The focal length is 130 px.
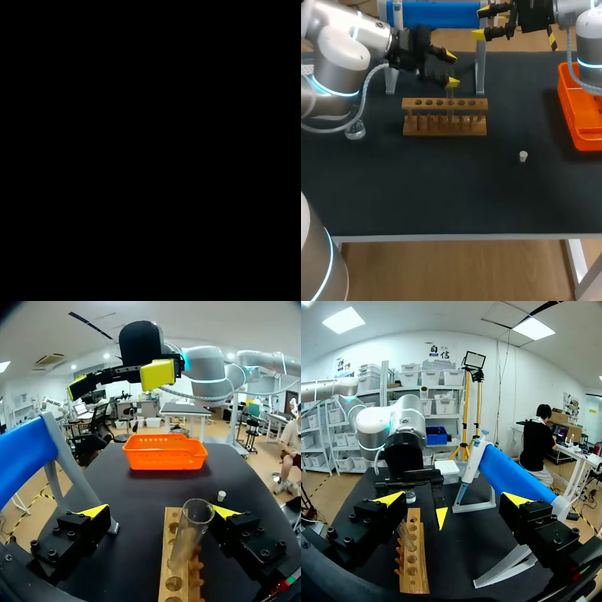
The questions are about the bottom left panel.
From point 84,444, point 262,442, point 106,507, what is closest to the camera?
point 106,507

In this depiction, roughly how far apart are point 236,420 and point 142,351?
8.195ft

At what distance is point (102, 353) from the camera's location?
10.164ft

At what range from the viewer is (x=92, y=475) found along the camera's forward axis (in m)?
0.464

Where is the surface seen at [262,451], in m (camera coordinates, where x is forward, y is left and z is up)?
(2.180, -2.470, 0.043)

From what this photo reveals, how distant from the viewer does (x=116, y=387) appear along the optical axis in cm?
480.7

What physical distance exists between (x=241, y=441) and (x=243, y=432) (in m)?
0.950

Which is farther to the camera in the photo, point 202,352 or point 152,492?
point 152,492

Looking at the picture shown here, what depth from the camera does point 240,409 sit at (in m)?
3.038

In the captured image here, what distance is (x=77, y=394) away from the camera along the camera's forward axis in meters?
0.129

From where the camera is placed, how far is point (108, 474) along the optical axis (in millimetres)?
467

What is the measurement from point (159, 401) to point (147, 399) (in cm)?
97.3

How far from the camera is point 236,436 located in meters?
3.023

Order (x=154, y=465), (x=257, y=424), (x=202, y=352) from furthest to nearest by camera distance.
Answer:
(x=257, y=424) → (x=154, y=465) → (x=202, y=352)

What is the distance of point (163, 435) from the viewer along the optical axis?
1.818 feet

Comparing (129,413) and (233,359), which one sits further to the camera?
(233,359)

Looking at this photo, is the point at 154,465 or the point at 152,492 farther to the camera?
the point at 154,465

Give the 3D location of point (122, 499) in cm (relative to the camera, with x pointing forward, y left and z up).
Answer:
(35.4, 8.2, -13.5)

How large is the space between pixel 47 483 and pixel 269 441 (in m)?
5.105

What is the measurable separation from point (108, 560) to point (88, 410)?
2.370 m

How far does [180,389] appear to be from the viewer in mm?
4605

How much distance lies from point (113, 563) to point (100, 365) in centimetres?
614.1

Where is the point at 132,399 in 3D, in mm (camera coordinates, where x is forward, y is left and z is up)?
(4677, 703, 1959)
